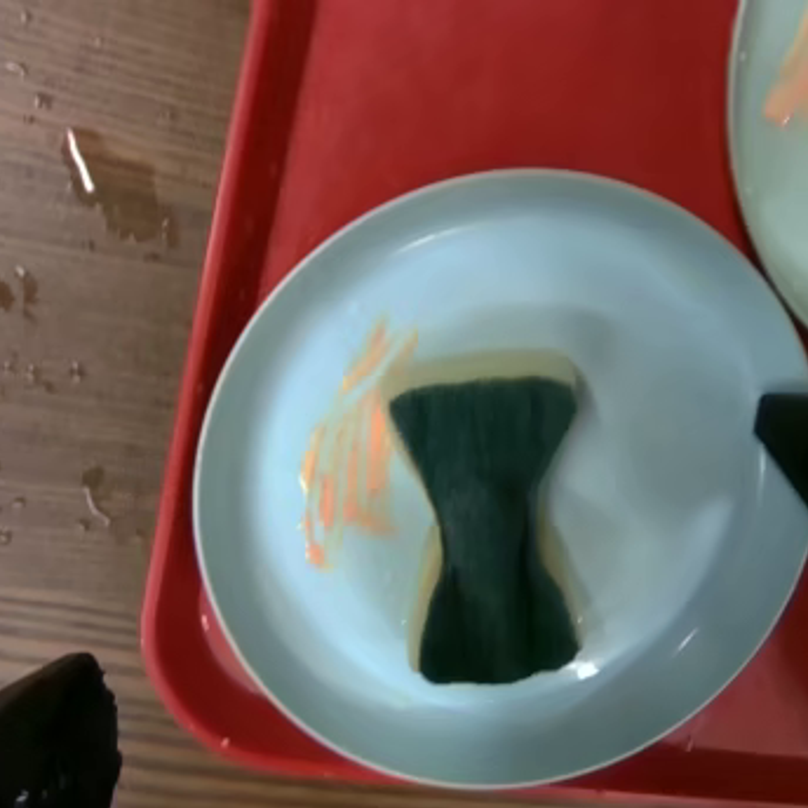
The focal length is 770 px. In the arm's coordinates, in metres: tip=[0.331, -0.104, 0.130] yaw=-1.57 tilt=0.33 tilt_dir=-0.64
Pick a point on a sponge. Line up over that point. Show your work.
Sponge: pixel (480, 409)
Going straight down, the gripper lands at: (397, 452)
Offset right in the image ≈ 0.020 m
Offset up in the image ≈ 0.017 m
Image right, in the arm's axes = (cos(yaw), sin(yaw)) = (cos(-1.57), sin(-1.57)) = (0.001, -1.000)
Image up, in the arm's axes = (-sin(yaw), cos(yaw)) = (1.000, 0.001)
Move = offset right × image right + offset up × image up = 0.020 × (0.001, -1.000) + 0.017 × (1.000, 0.001) = (0.017, -0.020) m
New position = tip + move = (0.331, -0.104) + (0.017, -0.020) = (0.348, -0.124) m
Distance to move = √(0.017² + (-0.020)²) = 0.026 m
Lined up already (within 0.02 m)? 0.026 ≥ 0.02, so no
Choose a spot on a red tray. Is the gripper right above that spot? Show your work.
Red tray: pixel (402, 92)
Going straight down, the gripper lands at: (397, 452)
Offset right in the image ≈ 0.003 m
Offset up in the image ≈ 0.101 m
Image right, in the arm's axes = (cos(yaw), sin(yaw)) = (cos(-1.57), sin(-1.57)) = (0.001, -1.000)
Image up, in the arm's axes = (-sin(yaw), cos(yaw)) = (1.000, 0.001)
Move = offset right × image right + offset up × image up = 0.003 × (0.001, -1.000) + 0.101 × (1.000, 0.001) = (0.101, -0.003) m
New position = tip + move = (0.331, -0.104) + (0.101, -0.003) = (0.432, -0.107) m
Distance to move = √(0.101² + (-0.003)²) = 0.101 m
Lined up (within 0.02 m)? 0.101 ≥ 0.02, so no
